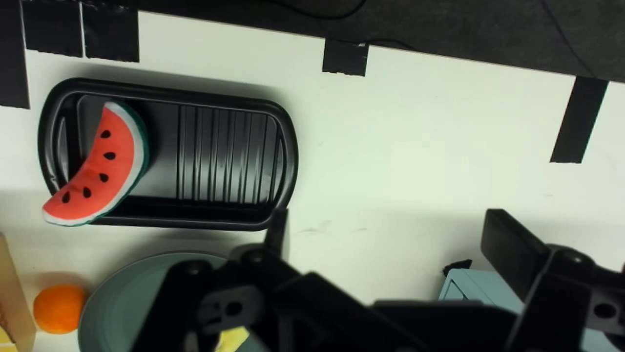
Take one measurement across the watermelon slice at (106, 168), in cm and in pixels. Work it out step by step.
Physical size ≈ 12.5 cm
Endpoints: (72, 226), (138, 115)
Size in the image = √((138 − 72)² + (226 − 115)²) = 129 px
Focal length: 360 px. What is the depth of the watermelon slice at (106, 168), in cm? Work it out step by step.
Distance from the camera = focal length × physical size / size in the image = 360 × 12.5 / 129 = 34.9 cm
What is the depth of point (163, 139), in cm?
38.9
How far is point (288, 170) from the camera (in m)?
0.396
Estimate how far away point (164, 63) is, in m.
0.366
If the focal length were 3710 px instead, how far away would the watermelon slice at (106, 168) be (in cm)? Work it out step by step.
Distance from the camera = focal length × physical size / size in the image = 3710 × 12.5 / 129 = 359.5 cm
